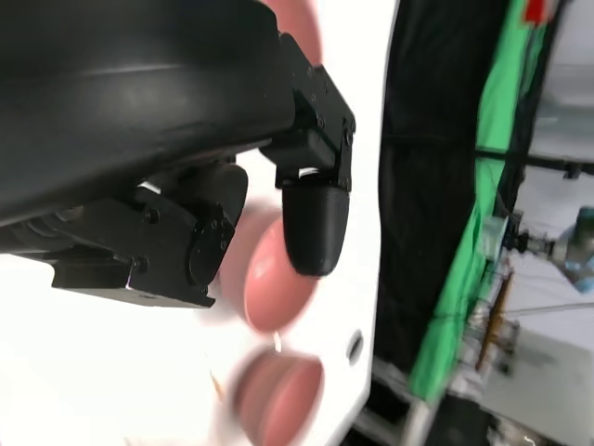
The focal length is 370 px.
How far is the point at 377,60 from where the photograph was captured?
48.6cm

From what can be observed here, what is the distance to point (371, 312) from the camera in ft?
2.383

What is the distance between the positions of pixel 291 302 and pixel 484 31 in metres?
0.684

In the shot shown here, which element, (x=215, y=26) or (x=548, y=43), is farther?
(x=548, y=43)

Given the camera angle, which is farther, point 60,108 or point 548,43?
point 548,43

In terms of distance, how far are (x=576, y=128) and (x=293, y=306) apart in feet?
6.199

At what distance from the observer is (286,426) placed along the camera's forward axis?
1.442 ft

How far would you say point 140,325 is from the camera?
0.905ft

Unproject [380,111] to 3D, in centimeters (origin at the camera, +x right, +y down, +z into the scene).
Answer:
(11.3, -16.1, 53.1)

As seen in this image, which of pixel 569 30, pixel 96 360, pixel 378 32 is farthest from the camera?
pixel 569 30

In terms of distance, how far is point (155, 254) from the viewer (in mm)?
89

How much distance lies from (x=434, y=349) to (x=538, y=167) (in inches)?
22.98

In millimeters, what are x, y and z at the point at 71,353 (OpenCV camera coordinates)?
(-149, 85, 236)

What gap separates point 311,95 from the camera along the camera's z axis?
0.368ft

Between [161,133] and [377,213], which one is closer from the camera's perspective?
[161,133]

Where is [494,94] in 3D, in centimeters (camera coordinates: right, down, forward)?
(37.3, -25.0, 70.9)

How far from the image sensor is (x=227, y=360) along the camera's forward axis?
380mm

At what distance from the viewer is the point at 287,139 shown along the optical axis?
11.7 cm

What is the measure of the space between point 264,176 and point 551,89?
177.8 centimetres

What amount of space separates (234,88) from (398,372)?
123.9 cm

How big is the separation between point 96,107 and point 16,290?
19.9 cm

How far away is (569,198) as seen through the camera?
5.806 ft

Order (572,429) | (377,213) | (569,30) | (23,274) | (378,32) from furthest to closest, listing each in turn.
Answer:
(569,30) > (572,429) > (377,213) > (378,32) > (23,274)
